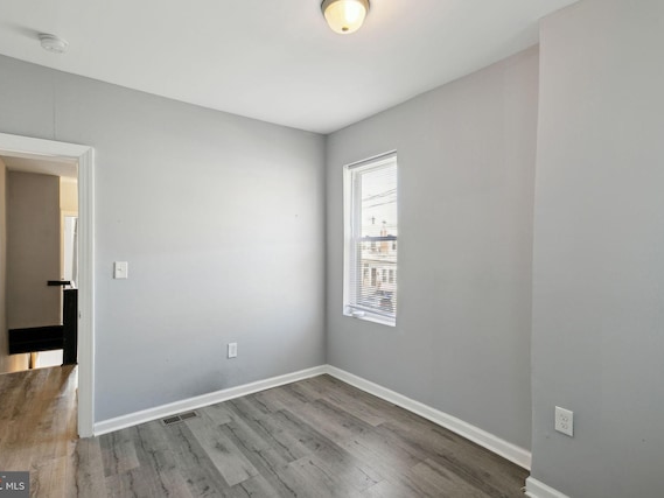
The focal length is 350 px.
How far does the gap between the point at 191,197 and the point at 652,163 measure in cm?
288

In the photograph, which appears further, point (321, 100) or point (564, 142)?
point (321, 100)

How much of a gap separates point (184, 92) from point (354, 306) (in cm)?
240

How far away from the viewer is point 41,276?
528cm

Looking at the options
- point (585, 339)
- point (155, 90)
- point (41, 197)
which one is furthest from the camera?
point (41, 197)

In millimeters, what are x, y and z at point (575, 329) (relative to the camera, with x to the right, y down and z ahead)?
(1200, 397, 1783)

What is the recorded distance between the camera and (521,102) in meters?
2.19

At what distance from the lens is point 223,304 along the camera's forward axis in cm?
309

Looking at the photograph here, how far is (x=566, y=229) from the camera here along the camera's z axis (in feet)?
5.95

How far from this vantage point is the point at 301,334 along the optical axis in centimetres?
362

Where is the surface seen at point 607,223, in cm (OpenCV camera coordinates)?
(127, -12, 168)

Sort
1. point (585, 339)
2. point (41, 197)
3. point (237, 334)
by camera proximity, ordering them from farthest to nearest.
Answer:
point (41, 197) → point (237, 334) → point (585, 339)

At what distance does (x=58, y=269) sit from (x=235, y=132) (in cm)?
434

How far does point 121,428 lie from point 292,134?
9.48 ft

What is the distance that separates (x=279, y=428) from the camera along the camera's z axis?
2597 millimetres

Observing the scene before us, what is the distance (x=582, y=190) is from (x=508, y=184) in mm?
533

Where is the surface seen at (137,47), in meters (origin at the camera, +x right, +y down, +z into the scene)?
(-1.16, -1.20, 2.07)

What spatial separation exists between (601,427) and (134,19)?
307 centimetres

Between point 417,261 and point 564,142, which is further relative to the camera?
point 417,261

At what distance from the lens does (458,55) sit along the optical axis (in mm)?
2213

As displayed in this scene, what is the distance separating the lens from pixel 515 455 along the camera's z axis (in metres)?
2.21

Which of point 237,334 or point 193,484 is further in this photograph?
point 237,334

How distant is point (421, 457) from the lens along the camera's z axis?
88.6 inches
